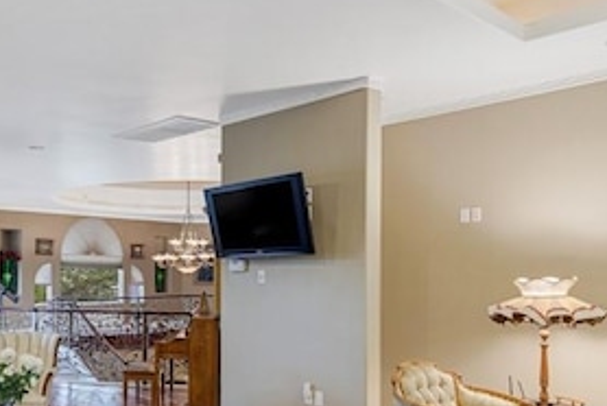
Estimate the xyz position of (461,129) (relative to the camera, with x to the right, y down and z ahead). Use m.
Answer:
(1.23, -0.58, 5.77)

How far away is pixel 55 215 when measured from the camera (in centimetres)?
1348

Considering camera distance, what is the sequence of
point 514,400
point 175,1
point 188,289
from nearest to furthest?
1. point 175,1
2. point 514,400
3. point 188,289

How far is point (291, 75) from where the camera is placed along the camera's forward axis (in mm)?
4713

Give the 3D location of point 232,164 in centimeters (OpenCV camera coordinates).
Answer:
(-68, -34, 587)

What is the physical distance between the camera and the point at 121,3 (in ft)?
10.9

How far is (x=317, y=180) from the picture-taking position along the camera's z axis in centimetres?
523

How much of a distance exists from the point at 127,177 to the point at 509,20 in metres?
6.21

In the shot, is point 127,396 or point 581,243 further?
point 127,396

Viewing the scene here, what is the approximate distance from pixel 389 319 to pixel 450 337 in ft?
1.89

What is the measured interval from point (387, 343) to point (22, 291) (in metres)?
9.53

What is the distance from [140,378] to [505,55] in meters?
4.26

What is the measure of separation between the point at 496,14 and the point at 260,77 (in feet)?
4.99

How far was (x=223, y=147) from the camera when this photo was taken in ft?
19.5

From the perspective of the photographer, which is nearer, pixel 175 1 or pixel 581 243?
pixel 175 1

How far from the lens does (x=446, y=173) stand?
5.82 meters

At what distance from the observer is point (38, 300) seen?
12851 mm

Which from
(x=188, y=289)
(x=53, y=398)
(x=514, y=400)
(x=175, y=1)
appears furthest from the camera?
(x=188, y=289)

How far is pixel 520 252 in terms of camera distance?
5378 mm

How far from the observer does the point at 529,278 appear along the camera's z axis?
5.33 metres

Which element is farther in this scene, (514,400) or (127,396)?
(127,396)

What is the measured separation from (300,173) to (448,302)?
1712 millimetres

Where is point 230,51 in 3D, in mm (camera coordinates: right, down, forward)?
(-495, -960, 4139)
